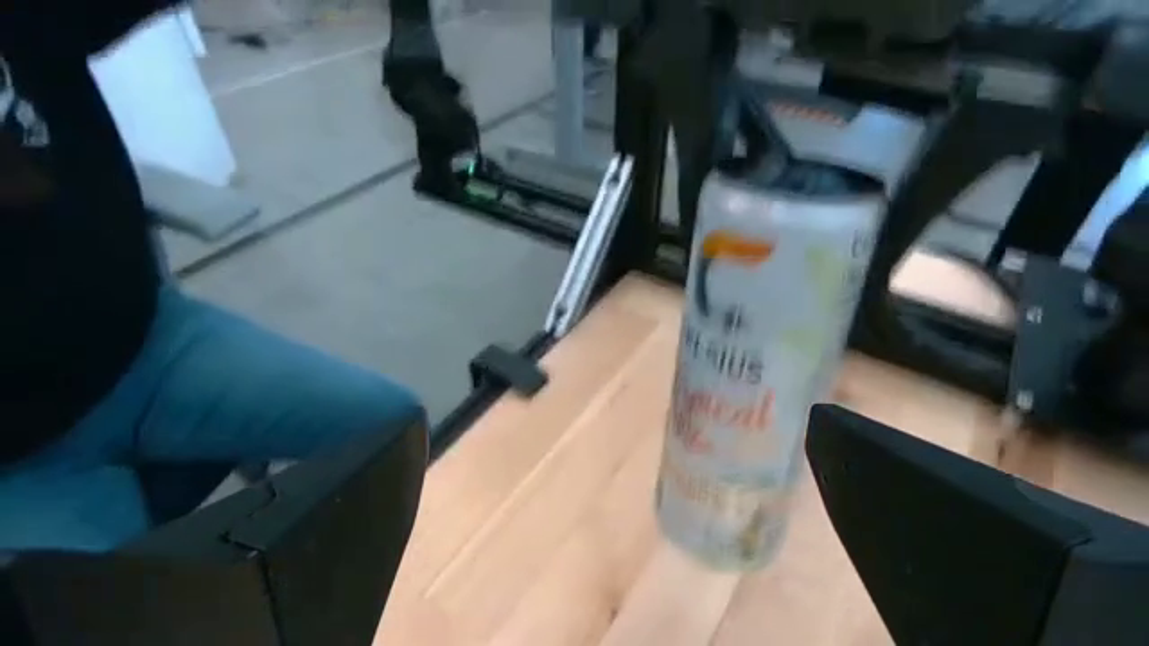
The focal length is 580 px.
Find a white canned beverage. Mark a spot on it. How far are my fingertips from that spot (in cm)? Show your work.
Where the fingertips would meet: at (625, 424), depth ~ 10.9 cm
White canned beverage: at (787, 226), depth ~ 17.1 cm
Ahead = object depth - fingertip depth = 17.1 - 10.9 = 6.2 cm
Right of the fingertips ~ 5.4 cm
Down from the fingertips ~ -4.8 cm
Straight-line distance = sqrt(ahead**2 + right**2 + down**2) = sqrt(6.2**2 + 5.4**2 + (-4.8)**2) = 9.5 cm
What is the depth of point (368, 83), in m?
3.281
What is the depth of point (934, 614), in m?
0.076
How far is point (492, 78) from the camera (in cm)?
292.0
